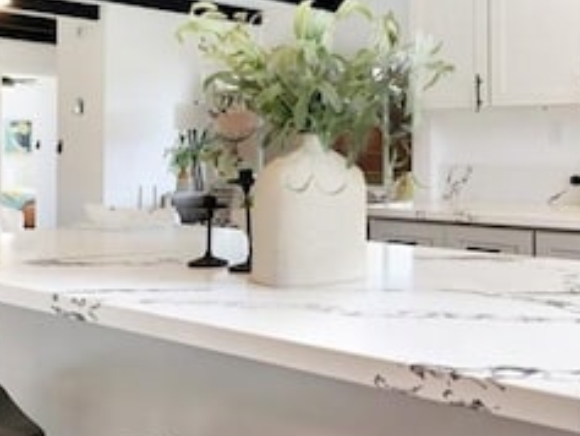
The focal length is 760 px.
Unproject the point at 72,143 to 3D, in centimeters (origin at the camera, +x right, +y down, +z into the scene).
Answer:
(-198, -74, 770)

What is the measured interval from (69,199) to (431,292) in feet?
22.1

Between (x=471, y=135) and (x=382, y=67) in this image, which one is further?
(x=471, y=135)

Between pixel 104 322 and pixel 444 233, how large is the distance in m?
2.02

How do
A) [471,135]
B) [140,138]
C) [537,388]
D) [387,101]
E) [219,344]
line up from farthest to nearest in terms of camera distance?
[140,138] → [471,135] → [387,101] → [219,344] → [537,388]

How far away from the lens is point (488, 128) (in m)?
3.66

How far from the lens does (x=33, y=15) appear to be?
8.58m

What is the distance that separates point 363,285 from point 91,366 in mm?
814

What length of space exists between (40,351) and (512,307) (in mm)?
1357

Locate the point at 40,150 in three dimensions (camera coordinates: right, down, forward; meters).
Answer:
(-3.32, -0.99, 11.39)

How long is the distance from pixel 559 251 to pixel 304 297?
1.70m

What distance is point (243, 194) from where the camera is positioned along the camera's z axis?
174cm

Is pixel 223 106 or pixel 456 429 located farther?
pixel 223 106

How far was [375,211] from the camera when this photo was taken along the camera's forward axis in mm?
3435

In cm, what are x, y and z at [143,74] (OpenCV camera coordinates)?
(-135, -140, 759)

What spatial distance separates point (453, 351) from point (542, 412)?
185 millimetres

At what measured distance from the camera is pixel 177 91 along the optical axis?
25.9 feet

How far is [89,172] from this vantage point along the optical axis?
748 cm

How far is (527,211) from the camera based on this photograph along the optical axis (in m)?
3.08

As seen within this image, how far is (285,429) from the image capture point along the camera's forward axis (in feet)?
4.96

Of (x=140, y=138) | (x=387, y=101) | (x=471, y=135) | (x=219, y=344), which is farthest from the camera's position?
(x=140, y=138)

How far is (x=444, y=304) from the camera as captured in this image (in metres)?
1.29

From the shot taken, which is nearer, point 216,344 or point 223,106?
point 216,344
